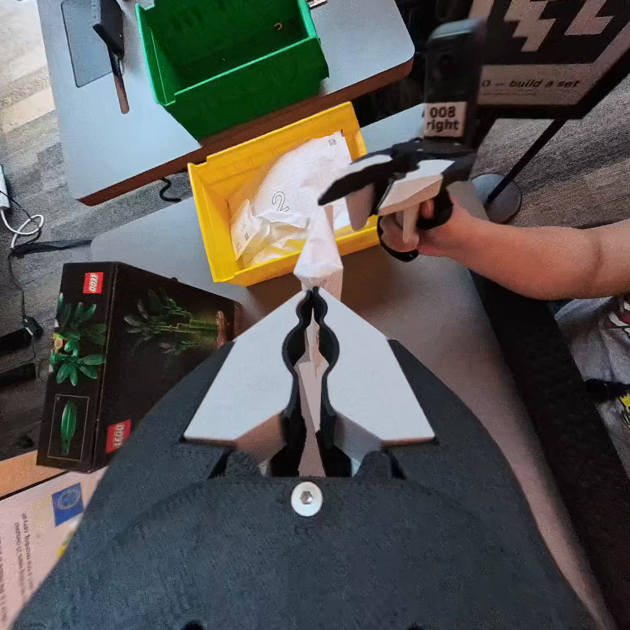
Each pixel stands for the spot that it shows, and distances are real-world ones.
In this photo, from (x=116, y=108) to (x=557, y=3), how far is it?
0.770 metres

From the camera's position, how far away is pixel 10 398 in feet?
4.590

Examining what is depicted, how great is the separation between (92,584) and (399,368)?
79 millimetres

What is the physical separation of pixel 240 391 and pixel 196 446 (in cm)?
1.7

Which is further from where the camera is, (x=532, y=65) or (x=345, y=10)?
(x=345, y=10)

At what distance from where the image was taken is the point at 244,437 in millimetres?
65

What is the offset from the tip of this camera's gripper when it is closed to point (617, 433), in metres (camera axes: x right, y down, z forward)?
(0.444, 0.189, 0.236)

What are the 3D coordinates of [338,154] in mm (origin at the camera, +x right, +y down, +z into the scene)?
(37, -256, 421)

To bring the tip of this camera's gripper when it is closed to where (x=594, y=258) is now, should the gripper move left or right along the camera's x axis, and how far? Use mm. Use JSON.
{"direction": "right", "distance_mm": 357}

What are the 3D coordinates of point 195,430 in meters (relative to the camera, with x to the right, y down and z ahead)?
(-0.030, 0.029, 0.067)

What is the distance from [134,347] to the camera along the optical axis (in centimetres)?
26.9

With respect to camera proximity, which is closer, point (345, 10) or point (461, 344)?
point (461, 344)

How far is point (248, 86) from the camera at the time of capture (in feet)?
1.488

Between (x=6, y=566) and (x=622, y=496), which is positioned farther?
(x=622, y=496)

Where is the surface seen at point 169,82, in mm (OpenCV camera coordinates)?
(-275, -440, 499)

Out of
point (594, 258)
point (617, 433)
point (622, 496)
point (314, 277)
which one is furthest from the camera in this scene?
point (617, 433)

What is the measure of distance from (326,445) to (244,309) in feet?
0.928

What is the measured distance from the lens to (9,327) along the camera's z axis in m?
1.448

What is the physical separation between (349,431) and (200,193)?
1.599 feet

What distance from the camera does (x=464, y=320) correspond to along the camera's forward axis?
17.38 inches

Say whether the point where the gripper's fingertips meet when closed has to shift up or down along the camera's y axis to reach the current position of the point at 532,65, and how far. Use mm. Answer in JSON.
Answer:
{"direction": "up", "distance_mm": 331}

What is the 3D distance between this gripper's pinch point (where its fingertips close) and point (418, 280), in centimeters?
36.0

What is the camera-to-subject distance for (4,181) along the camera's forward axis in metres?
1.497

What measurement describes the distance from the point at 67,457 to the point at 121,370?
8.2 cm

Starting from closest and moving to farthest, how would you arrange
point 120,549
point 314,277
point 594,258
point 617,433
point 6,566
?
point 120,549 → point 314,277 → point 6,566 → point 594,258 → point 617,433

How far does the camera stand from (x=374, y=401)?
0.073 m

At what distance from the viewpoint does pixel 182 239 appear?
1.769 feet
